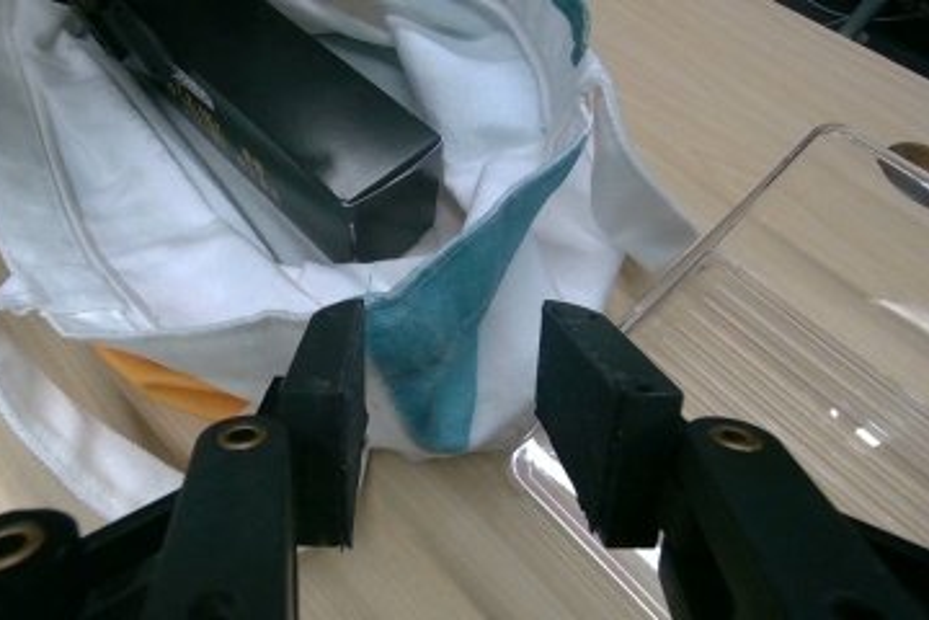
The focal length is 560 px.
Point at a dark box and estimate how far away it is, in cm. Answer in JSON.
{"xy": [334, 151], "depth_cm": 20.2}
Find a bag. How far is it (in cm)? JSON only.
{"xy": [156, 280], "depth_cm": 20.4}
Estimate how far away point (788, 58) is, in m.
0.342
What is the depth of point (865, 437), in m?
0.220
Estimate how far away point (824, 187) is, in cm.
28.8
